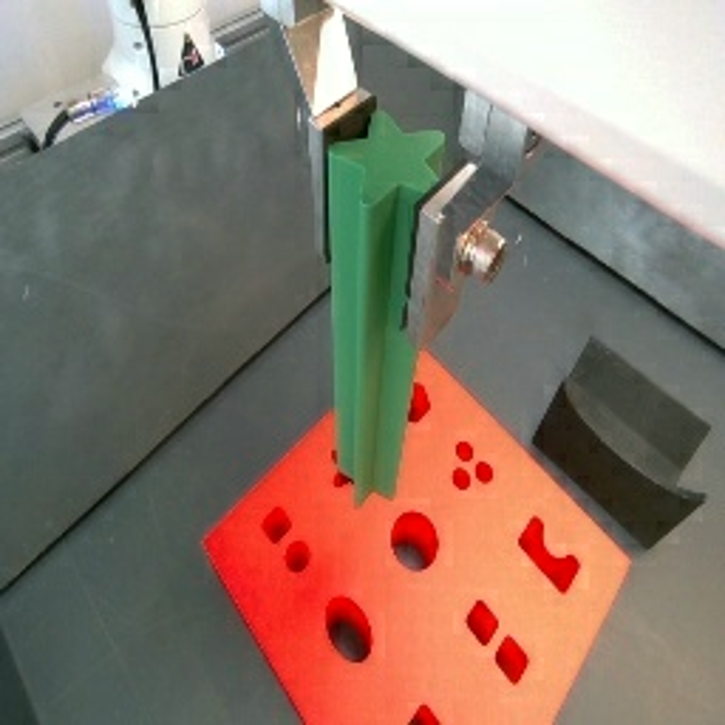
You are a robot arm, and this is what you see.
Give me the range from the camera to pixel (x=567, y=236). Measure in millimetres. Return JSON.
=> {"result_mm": 574}
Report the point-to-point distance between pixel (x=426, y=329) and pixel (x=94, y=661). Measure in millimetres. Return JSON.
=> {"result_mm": 344}
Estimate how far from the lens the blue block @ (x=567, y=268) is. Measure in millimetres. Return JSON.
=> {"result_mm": null}
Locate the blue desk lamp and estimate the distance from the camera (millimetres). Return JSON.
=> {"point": null, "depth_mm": null}
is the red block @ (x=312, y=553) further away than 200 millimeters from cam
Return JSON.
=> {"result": true}
